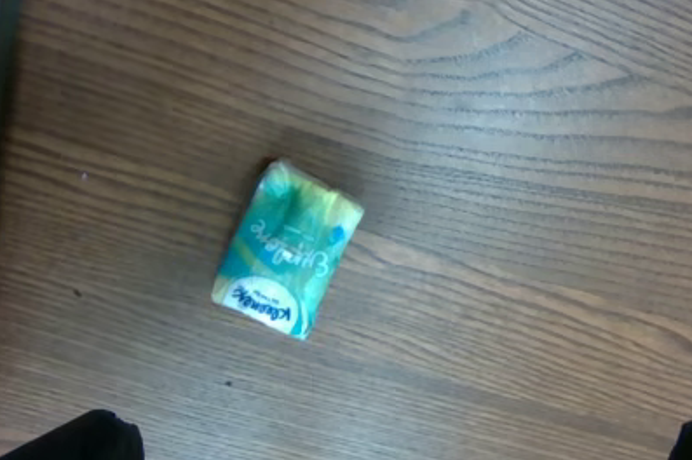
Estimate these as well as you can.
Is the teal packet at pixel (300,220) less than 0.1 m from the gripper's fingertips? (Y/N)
N

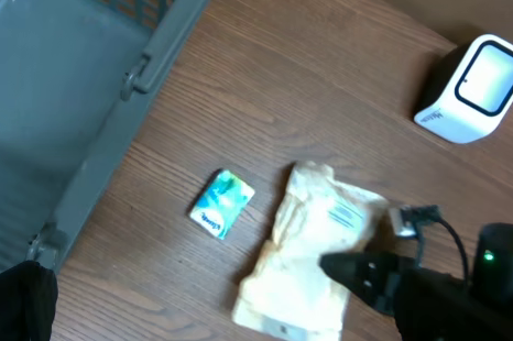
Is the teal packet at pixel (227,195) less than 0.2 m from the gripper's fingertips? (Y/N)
N

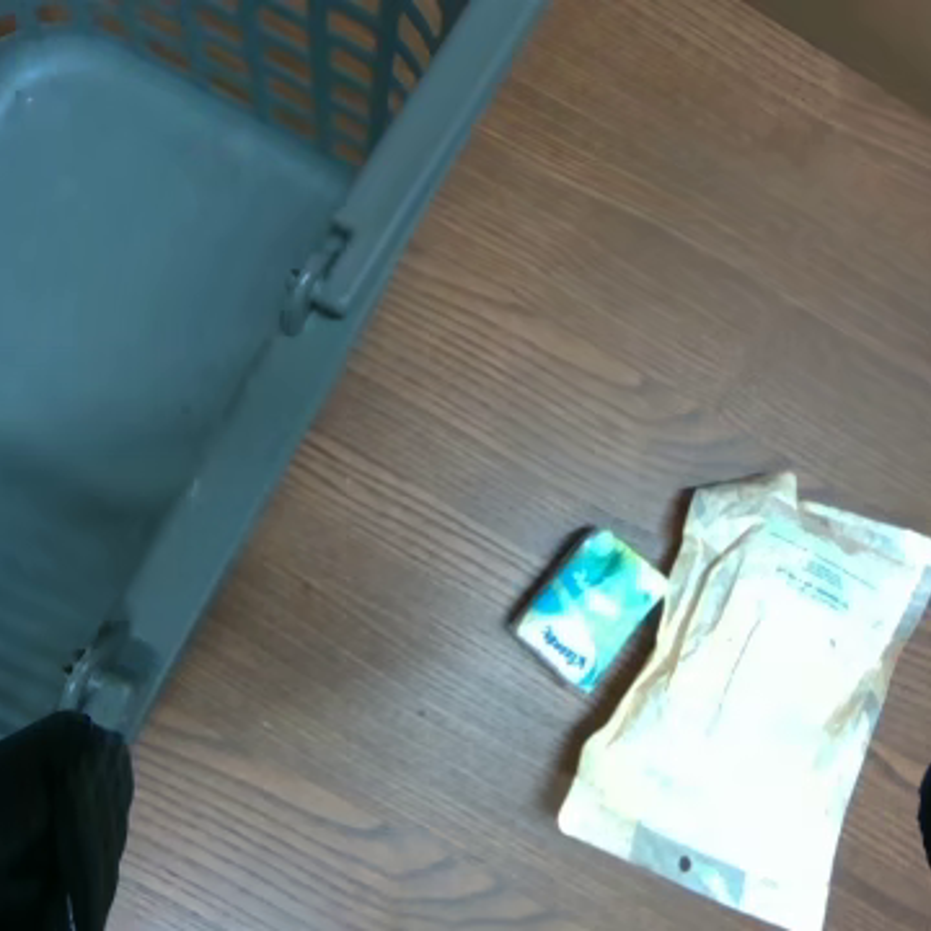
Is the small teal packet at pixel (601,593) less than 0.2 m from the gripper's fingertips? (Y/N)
N

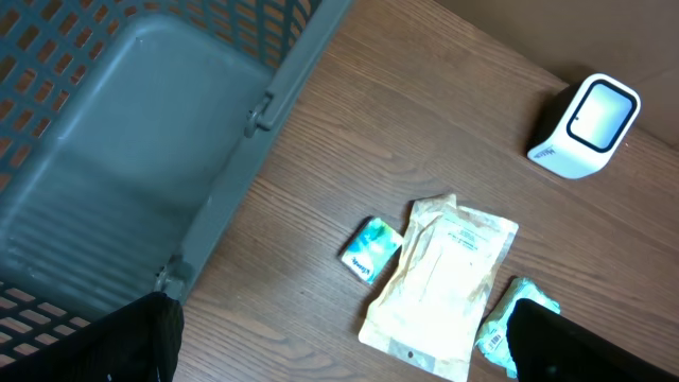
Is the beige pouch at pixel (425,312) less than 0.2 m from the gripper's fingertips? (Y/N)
N

